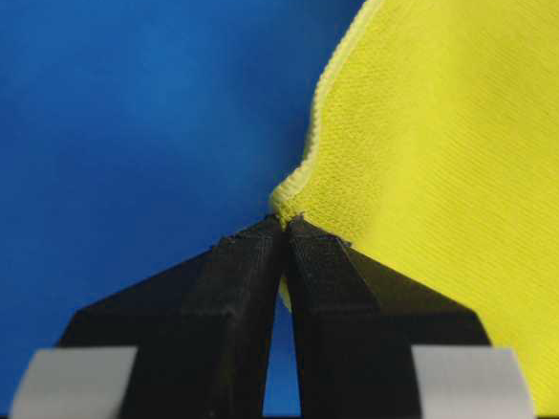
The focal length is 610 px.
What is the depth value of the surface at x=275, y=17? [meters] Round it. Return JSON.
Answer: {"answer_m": 0.23}
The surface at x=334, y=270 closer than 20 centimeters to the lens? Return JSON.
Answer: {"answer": true}
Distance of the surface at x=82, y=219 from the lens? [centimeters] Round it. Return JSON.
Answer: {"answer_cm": 21}
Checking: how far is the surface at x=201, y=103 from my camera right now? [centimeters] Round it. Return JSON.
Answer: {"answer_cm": 22}
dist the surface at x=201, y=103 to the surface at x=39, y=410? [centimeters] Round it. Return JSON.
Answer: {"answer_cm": 17}
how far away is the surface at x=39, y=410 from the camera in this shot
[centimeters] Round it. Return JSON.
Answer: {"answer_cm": 6}
